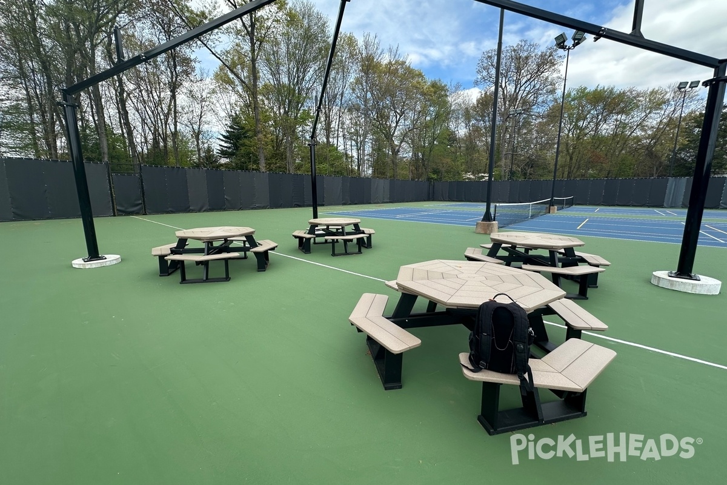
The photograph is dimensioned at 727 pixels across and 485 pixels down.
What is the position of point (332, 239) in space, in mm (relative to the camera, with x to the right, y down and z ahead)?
(-664, -71, 6375)

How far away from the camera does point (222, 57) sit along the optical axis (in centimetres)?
2198

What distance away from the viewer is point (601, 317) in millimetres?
3410

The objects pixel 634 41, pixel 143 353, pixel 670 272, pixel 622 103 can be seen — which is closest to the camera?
pixel 143 353

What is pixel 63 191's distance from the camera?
13.7m

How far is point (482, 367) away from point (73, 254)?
8.61m

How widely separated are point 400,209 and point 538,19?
1815cm

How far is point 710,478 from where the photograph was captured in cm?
152

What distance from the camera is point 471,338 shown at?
181 centimetres

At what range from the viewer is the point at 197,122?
2988 centimetres

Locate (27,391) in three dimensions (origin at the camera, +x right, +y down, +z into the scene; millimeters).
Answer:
(-2414, 1069, 2152)

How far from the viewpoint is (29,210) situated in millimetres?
12930

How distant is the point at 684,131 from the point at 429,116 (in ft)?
86.3

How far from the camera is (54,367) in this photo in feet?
8.05

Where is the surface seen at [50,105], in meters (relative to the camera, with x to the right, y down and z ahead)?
(-20.68, -9.03, 19.80)

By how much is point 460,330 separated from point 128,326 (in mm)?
3562

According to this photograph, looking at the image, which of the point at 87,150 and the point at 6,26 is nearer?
the point at 6,26

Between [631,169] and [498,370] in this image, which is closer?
[498,370]

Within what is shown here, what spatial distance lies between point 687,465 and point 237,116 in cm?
3514

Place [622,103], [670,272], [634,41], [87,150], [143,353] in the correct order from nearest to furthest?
1. [143,353]
2. [634,41]
3. [670,272]
4. [87,150]
5. [622,103]

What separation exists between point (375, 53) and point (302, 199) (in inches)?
710

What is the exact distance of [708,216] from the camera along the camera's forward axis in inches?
622
